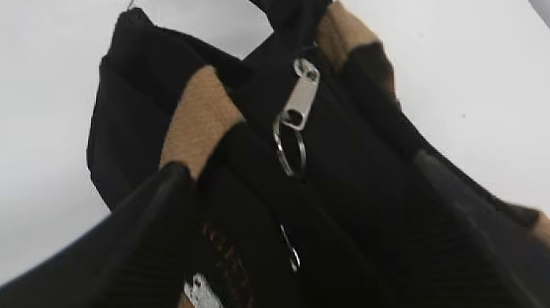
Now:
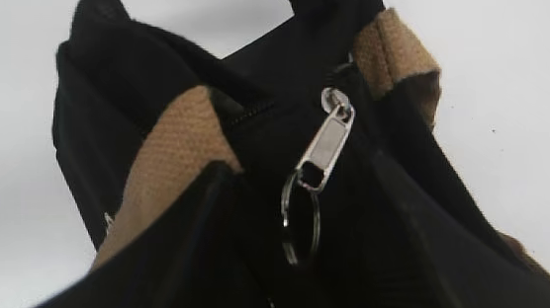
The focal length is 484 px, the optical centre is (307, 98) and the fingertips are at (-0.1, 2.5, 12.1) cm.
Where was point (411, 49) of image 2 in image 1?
[356, 28]
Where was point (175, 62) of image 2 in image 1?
[188, 52]
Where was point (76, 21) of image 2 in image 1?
[115, 33]
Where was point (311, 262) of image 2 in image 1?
[302, 174]
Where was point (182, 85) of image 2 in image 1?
[194, 67]
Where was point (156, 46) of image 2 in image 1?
[174, 42]
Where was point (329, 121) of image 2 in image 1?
[302, 81]
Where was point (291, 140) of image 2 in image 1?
[276, 97]
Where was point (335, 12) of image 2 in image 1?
[300, 14]
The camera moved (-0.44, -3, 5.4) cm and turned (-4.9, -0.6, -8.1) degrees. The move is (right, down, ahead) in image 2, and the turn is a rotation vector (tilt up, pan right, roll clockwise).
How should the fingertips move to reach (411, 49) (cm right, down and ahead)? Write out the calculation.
Match in image 1: (356, 28)
Lens distortion: small
Corrected for the turn = (356, 28) rotated by (4.9, 0.6, 8.1) degrees = (374, -7)
Parallax in y = -7 - 49 = -56 px
Pixels from centre = -7 - 98 = -105 px
Depth = (focal length · move down - pixels from centre · move ahead) / parallax = (484 · (-3) - (-105) · 5.4) / (-56) = (-1452 - (-567)) / (-56) = -885 / (-56) = 15.8 cm
Right of the camera = (x - centre x) · depth / focal length = (411 - 307) · 15.8 / 484 = 3.4 cm
Down from the camera = (y - centre y) · depth / focal length = (49 - 98) · 15.8 / 484 = -1.6 cm
Offset = (right, down, depth) - fingertips = (3.4, -1.6, 15.8) - (-0.1, 2.5, 12.1) = (3.5, -4.1, 3.7) cm
Would closing now pinch that exact spot? no
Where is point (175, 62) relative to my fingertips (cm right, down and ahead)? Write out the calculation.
Match in image 1: (188, 52)
Lens distortion: small
Corrected for the turn = (188, 52) rotated by (4.9, 0.6, 8.1) degrees = (202, -6)
Parallax in y = -6 - 62 = -68 px
Pixels from centre = -6 - 98 = -104 px
Depth = (focal length · move down - pixels from centre · move ahead) / parallax = (484 · (-3) - (-104) · 5.4) / (-68) = (-1452 - (-561.6)) / (-68) = -890.4 / (-68) = 13.1 cm
Right of the camera = (x - centre x) · depth / focal length = (175 - 307) · 13.1 / 484 = -3.6 cm
Down from the camera = (y - centre y) · depth / focal length = (62 - 98) · 13.1 / 484 = -1.0 cm
Offset = (right, down, depth) - fingertips = (-3.6, -1.0, 13.1) - (-0.1, 2.5, 12.1) = (-3.5, -3.5, 1.0) cm
Would closing now pinch that exact spot? no
